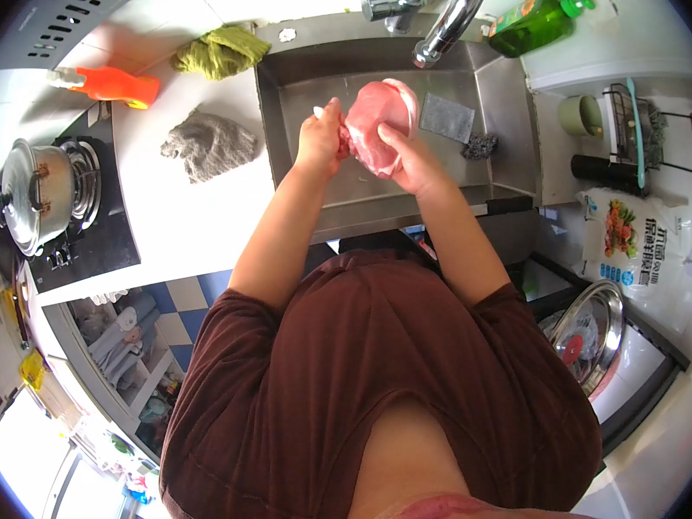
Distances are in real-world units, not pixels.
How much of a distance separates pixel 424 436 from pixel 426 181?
0.306m

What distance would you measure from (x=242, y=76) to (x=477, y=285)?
515 millimetres

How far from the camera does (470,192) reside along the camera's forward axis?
0.751m

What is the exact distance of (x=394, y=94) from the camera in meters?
0.287

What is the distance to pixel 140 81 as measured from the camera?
12.36 inches

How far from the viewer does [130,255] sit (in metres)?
0.462

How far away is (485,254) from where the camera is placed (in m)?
0.340

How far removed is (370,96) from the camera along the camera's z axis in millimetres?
302

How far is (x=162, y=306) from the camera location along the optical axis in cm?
127.0

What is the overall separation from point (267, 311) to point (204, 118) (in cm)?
34.6

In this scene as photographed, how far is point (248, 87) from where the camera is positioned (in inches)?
14.79

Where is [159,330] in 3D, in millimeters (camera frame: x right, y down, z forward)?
(-1164, 445, 1322)

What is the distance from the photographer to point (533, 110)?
0.421 m

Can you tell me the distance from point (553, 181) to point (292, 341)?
64.0cm

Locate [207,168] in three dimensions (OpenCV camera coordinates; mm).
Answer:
(-241, -157, 400)

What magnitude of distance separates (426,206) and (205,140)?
380 millimetres

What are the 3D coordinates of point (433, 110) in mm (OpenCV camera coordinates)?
(224, -379, 579)
